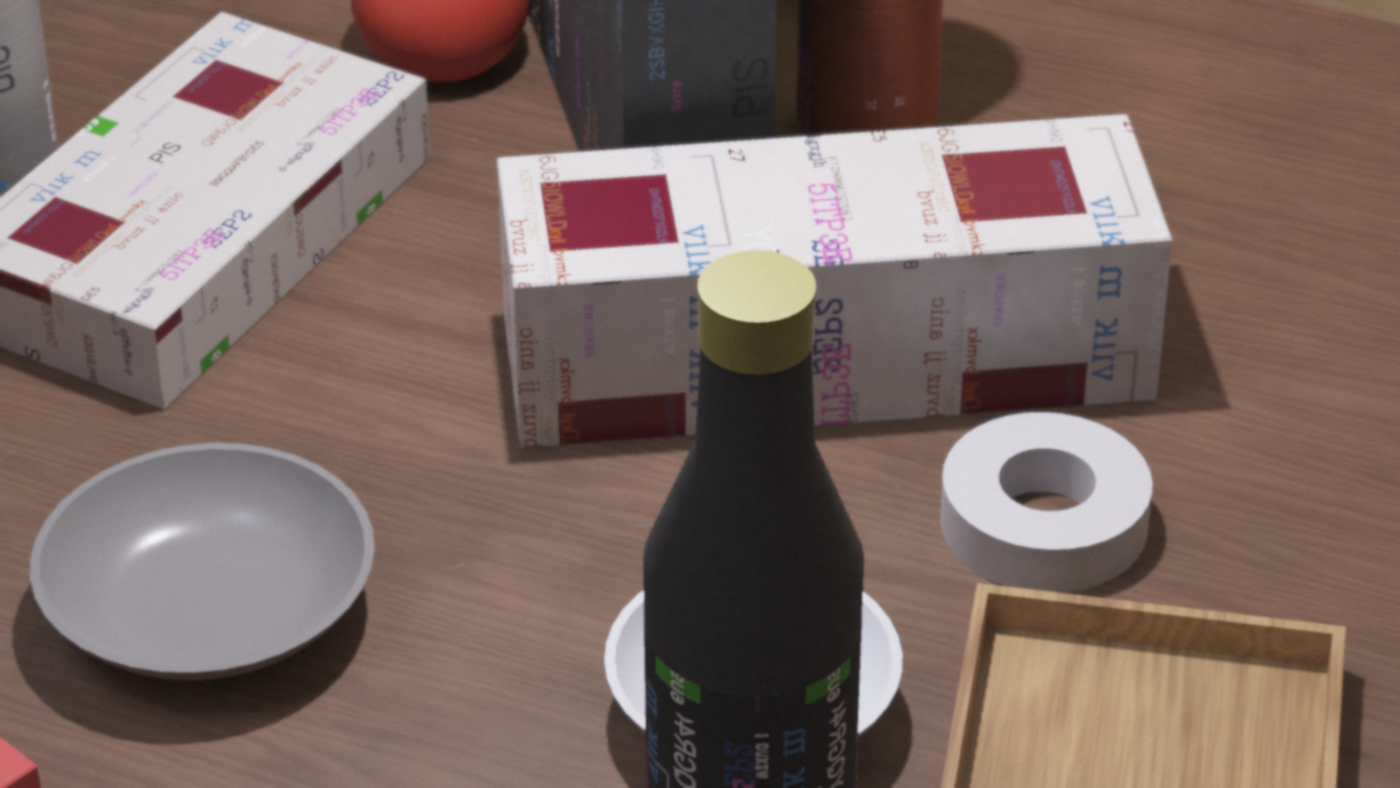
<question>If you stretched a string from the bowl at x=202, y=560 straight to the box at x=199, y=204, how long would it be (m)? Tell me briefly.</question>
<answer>From the bowl at x=202, y=560 to the box at x=199, y=204 it is 0.15 m.</answer>
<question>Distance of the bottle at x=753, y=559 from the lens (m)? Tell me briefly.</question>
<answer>Looking through the camera, the bottle at x=753, y=559 is about 0.97 m away.</answer>
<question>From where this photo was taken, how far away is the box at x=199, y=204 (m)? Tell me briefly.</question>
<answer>Relative to the camera, the box at x=199, y=204 sits at a depth of 1.29 m.</answer>
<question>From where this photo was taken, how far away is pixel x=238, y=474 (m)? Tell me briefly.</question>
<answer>The estimated depth of pixel x=238, y=474 from the camera is 1.21 m.</answer>
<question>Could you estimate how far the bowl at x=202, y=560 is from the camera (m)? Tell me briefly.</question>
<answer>The bowl at x=202, y=560 sits 1.20 m from the camera.</answer>
